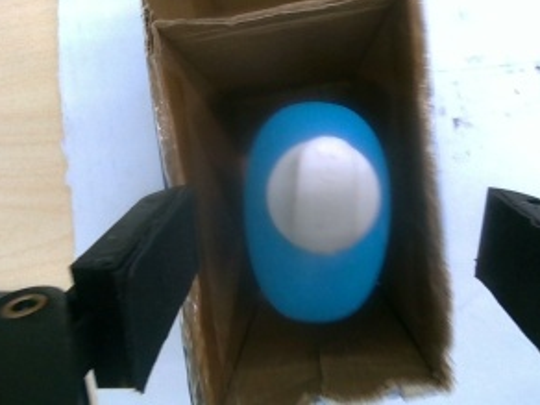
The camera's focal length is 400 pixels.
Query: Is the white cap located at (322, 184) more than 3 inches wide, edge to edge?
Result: no
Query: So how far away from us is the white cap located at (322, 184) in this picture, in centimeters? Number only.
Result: 11
